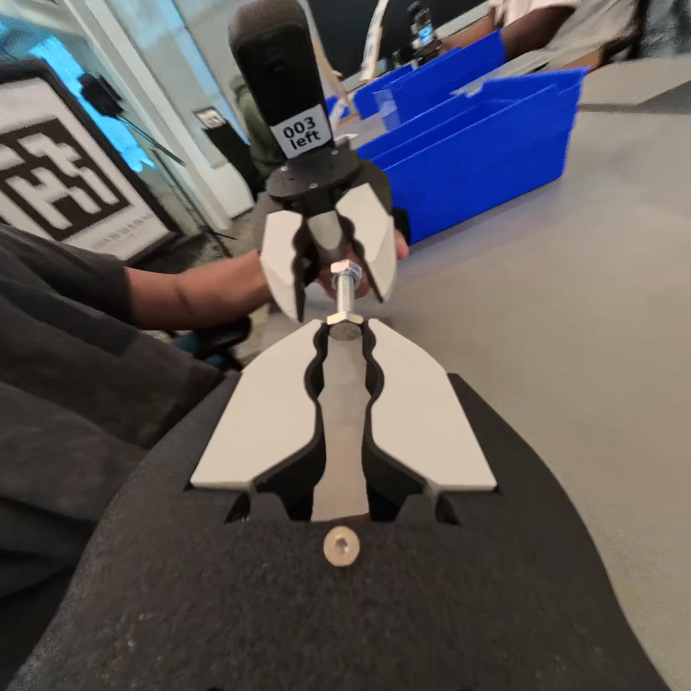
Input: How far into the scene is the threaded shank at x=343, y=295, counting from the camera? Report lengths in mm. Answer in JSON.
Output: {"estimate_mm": 145}
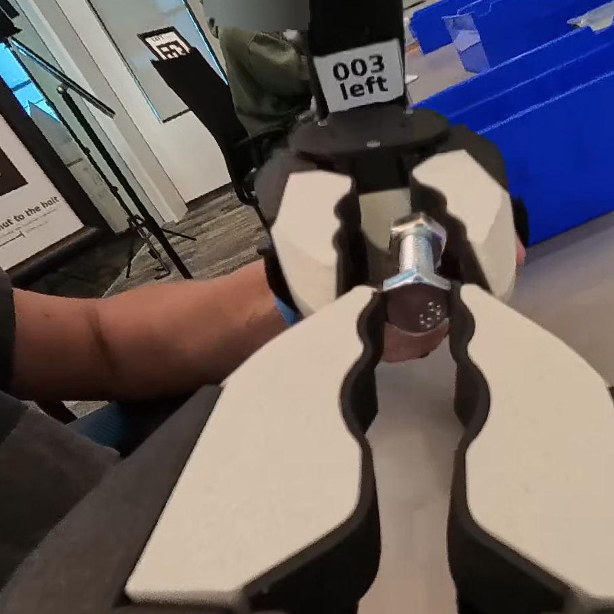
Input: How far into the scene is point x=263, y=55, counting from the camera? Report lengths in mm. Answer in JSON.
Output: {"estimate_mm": 2160}
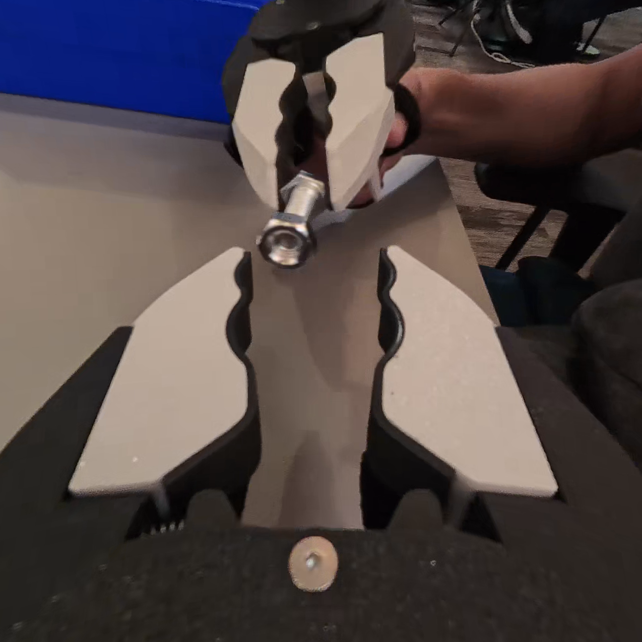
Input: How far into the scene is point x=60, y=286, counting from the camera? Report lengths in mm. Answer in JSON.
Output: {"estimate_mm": 238}
